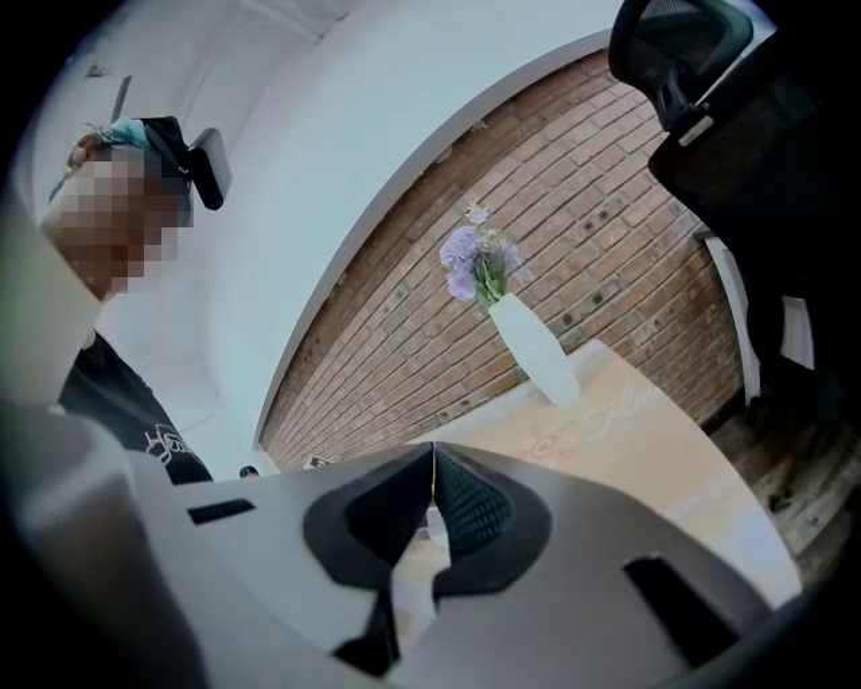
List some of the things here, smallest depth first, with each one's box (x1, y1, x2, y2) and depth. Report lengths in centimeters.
purple flower: [465, 206, 490, 226], 24.1 cm
purple flower: [440, 226, 482, 270], 25.2 cm
purple flower: [448, 262, 476, 301], 29.3 cm
purple flower: [502, 245, 523, 273], 29.5 cm
white vase: [488, 293, 580, 406], 30.2 cm

